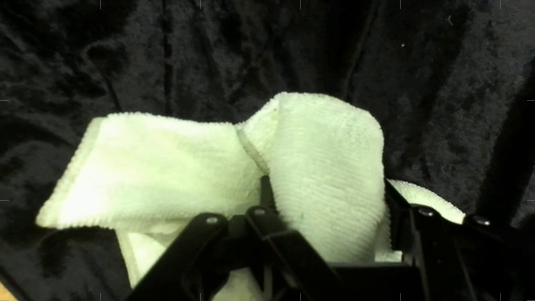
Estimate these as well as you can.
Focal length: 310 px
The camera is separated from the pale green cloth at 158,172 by 142 mm.
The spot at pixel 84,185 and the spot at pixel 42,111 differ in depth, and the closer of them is the spot at pixel 84,185.
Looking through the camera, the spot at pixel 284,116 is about 144 mm away.
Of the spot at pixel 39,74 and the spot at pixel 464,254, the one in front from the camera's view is the spot at pixel 464,254.
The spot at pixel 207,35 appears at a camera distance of 155 mm.
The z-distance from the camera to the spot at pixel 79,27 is 145 mm.
